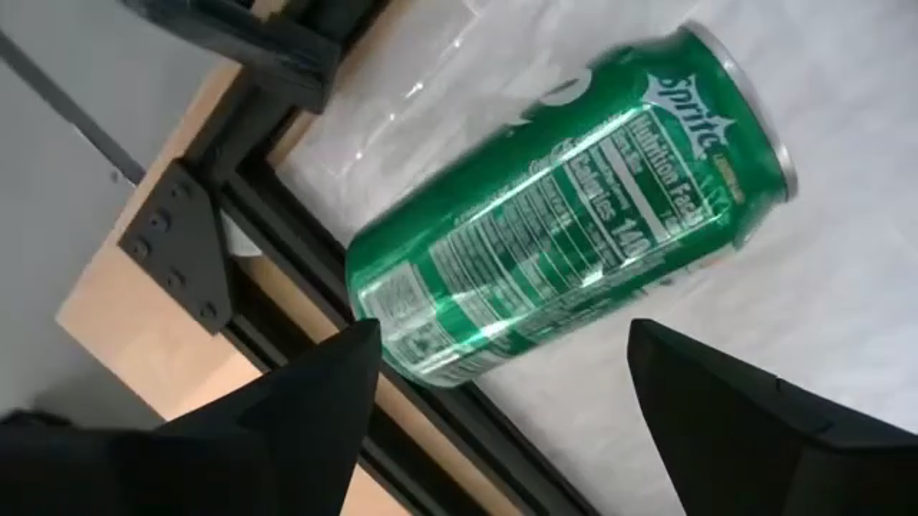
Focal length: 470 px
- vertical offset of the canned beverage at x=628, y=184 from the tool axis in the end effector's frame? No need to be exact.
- up: 3 cm
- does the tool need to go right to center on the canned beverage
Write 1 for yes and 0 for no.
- 1
